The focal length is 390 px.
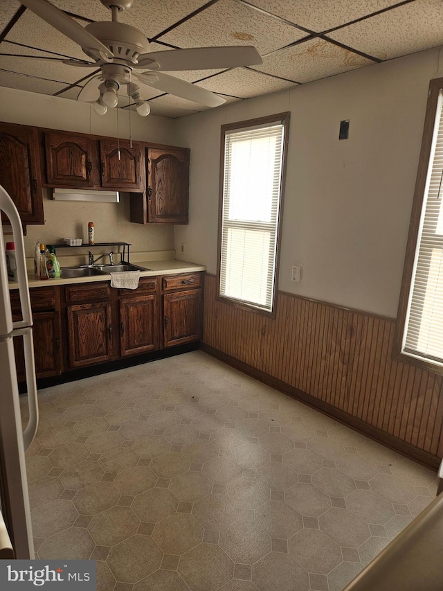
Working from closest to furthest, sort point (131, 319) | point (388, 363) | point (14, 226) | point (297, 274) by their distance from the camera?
point (14, 226) < point (388, 363) < point (297, 274) < point (131, 319)

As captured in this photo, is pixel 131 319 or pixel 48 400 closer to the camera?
pixel 48 400

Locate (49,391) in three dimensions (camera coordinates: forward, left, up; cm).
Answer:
(332, 148, -83)

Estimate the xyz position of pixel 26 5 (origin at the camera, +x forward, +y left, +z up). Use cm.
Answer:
(121, 61, 91)

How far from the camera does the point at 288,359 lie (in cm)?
336

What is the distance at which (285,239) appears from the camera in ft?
10.6

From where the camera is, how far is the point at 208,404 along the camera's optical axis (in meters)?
3.17

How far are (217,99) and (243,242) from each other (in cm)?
170

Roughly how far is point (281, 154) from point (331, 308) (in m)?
1.34

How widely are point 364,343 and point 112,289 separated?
7.36 feet

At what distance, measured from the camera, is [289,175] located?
3143 millimetres

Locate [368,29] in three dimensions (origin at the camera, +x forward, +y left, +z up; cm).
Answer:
(198, -76, 137)

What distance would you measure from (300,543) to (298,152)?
263cm

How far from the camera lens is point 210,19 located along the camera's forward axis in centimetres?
193

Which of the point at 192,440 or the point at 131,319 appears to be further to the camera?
the point at 131,319

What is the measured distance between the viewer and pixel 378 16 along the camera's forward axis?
1839 millimetres

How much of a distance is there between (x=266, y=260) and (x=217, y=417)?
1.42 meters

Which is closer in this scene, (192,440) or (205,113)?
(192,440)

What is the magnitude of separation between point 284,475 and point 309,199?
200 cm

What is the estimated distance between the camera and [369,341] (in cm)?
272

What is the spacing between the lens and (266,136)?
3293 millimetres

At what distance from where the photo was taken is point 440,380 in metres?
2.36

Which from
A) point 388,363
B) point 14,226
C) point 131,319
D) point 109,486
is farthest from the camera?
point 131,319
